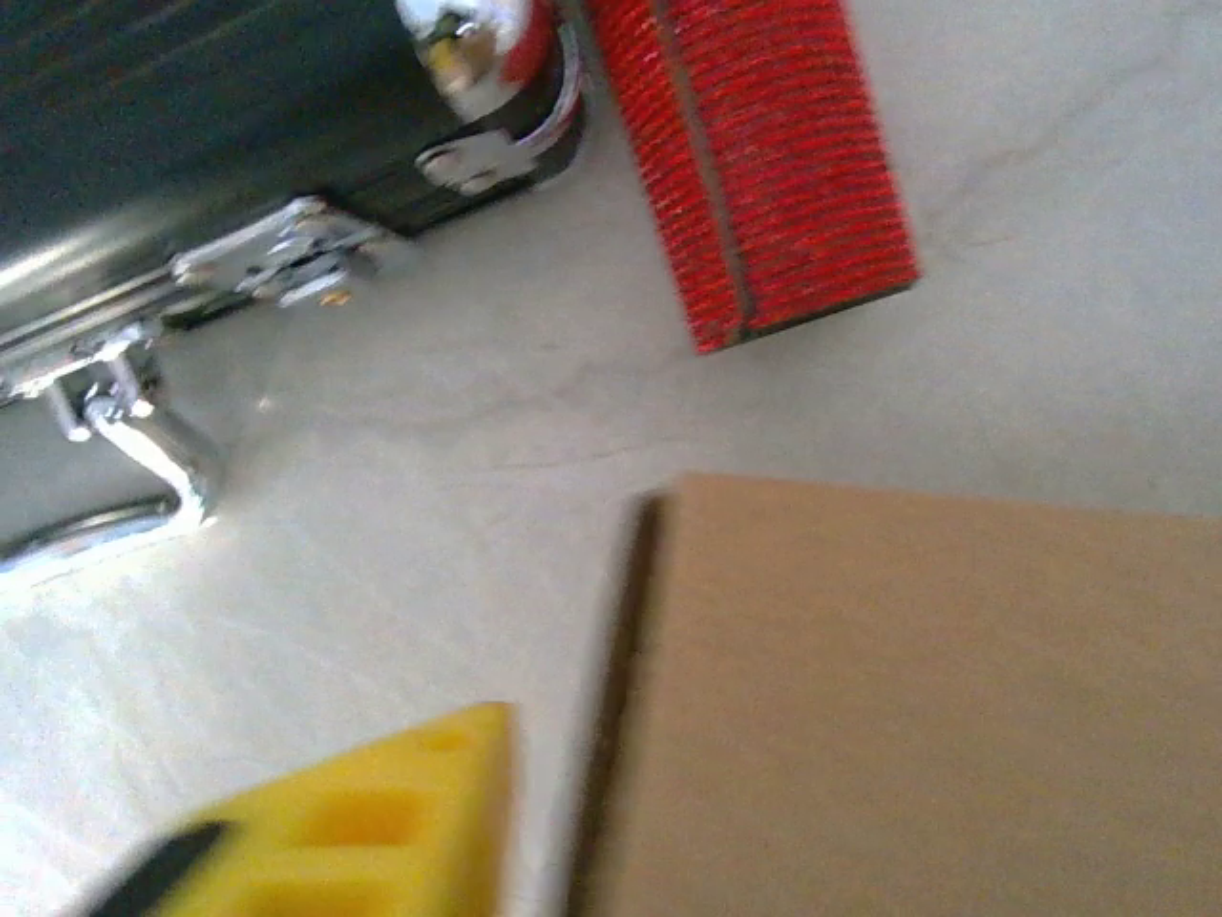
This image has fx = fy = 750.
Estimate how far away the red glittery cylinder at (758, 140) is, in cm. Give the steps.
Actual span ≈ 3.6 cm
Endpoints: (644, 178), (869, 105)
Apparent span = √((869 − 644)² + (178 − 105)²) = 237 px
Distance = focal length × actual span / apparent span = 750 × 3.6 / 237 = 11.4 cm
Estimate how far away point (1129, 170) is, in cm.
13.4
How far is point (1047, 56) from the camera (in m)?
0.14
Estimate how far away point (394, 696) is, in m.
0.17
